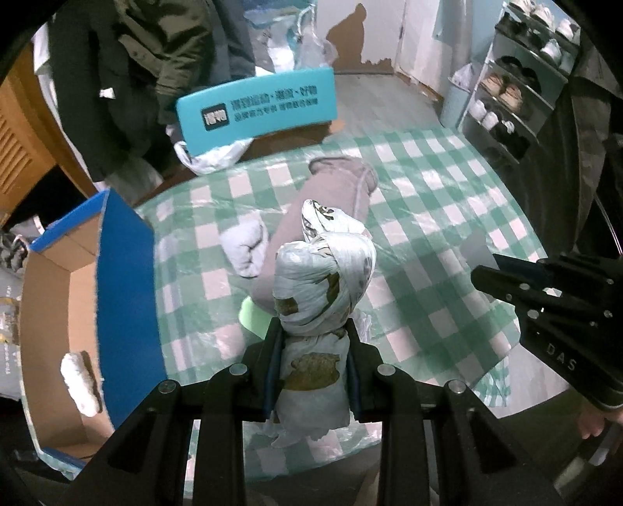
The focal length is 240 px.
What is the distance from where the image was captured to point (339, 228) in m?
0.135

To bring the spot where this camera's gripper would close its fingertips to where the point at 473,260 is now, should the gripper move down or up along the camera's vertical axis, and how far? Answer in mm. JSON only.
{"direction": "up", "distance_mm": 36}

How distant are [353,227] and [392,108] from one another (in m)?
1.360

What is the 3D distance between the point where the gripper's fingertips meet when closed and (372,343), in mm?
147

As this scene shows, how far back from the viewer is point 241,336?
0.797 ft

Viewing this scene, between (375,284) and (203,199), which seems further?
(203,199)

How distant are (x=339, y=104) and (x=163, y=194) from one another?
1.154 metres

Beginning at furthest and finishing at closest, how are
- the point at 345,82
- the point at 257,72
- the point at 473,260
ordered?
1. the point at 345,82
2. the point at 257,72
3. the point at 473,260

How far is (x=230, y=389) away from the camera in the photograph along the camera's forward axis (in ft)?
0.221

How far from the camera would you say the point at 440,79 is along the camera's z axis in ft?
3.485

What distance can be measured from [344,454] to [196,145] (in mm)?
565

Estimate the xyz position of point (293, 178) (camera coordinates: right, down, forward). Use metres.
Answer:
(-0.025, -0.125, 0.336)

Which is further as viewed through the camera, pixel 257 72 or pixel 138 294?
pixel 257 72

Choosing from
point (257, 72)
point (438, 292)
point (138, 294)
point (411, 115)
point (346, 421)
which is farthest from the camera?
point (411, 115)

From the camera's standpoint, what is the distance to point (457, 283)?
278 millimetres

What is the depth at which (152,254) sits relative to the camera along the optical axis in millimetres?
277

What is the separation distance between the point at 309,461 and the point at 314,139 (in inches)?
25.28

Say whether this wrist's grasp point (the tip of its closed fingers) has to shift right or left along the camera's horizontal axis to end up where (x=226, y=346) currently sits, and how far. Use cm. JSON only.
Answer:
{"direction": "left", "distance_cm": 8.9}

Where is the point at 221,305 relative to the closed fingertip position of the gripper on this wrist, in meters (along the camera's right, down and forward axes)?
(-0.100, 0.014, 0.124)

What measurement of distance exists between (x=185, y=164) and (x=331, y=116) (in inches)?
13.78

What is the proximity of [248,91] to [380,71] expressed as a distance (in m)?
1.580

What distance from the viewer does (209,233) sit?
293mm

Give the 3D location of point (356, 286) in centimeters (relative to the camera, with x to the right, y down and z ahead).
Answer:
(2.1, 1.1, 10.6)

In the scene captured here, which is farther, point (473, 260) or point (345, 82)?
point (345, 82)

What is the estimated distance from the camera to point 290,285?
0.324 feet

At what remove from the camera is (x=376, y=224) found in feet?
1.050

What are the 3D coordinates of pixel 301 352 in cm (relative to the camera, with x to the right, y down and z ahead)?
(-0.3, 3.9, 9.7)
